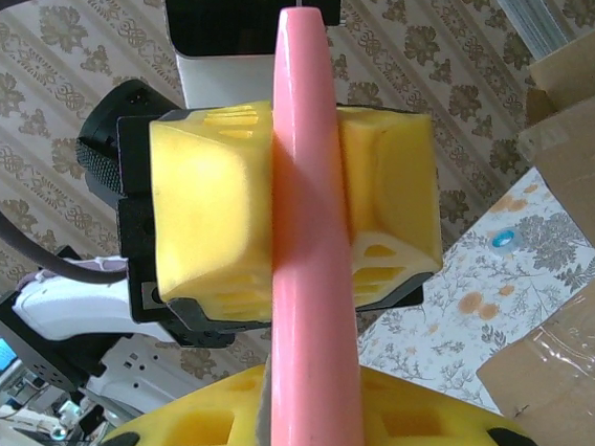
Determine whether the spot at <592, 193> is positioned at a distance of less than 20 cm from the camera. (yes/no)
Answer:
No
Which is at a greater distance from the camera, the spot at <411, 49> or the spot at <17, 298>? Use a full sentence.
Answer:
Checking the spot at <411, 49> against the spot at <17, 298>, the farther from the camera turns out to be the spot at <411, 49>.
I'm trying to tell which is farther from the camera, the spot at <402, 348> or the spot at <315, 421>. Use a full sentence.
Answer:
Between the spot at <315, 421> and the spot at <402, 348>, the one that lies farther from the camera is the spot at <402, 348>.
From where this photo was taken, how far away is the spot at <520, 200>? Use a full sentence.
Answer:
Relative to the camera, the spot at <520, 200> sits at a depth of 68.2 cm.
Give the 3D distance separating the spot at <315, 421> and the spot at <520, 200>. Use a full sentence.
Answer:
The distance separating the spot at <315, 421> and the spot at <520, 200> is roughly 73.7 cm.
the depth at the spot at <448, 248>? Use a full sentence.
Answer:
From the viewpoint of this photo, the spot at <448, 248> is 73.6 cm away.
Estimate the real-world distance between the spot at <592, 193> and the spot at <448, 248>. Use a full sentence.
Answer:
Measured point to point, the spot at <592, 193> and the spot at <448, 248> are 37.4 cm apart.
